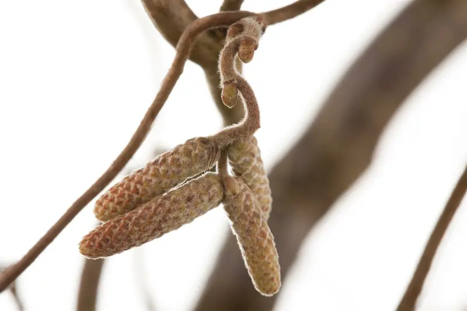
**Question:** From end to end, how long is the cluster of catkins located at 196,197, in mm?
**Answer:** Somewhere around 45mm.

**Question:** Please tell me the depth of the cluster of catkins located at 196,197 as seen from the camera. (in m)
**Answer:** Looks like 0.129m.

